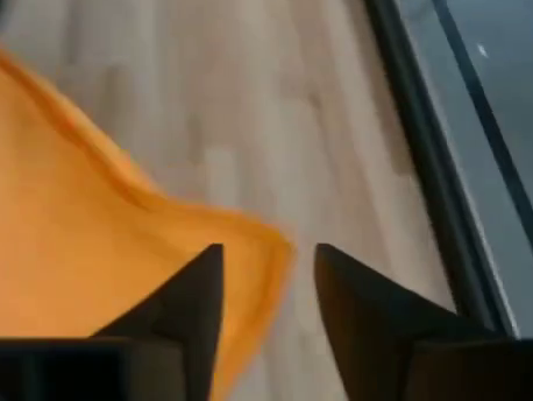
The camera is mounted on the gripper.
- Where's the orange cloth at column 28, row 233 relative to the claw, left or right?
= left
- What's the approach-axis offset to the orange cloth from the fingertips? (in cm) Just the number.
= 10.1
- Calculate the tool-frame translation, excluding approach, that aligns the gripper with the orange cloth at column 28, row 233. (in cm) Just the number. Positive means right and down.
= -13.5, 4.4
